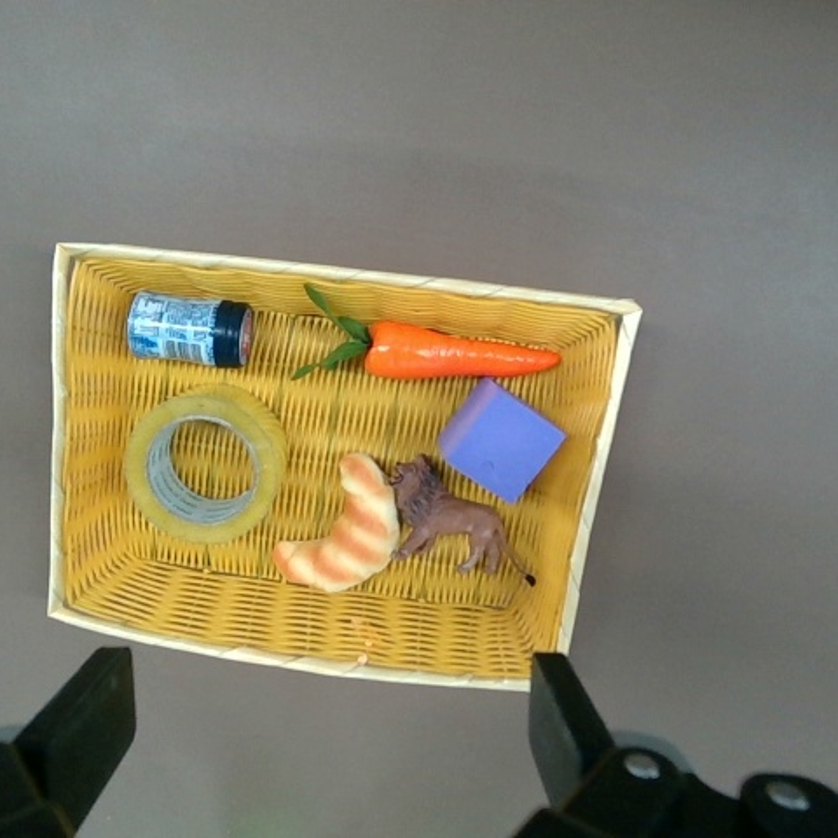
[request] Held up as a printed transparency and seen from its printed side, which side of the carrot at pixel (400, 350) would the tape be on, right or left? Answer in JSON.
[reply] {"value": "left"}
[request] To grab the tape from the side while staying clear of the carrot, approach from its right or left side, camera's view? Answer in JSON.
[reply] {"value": "left"}
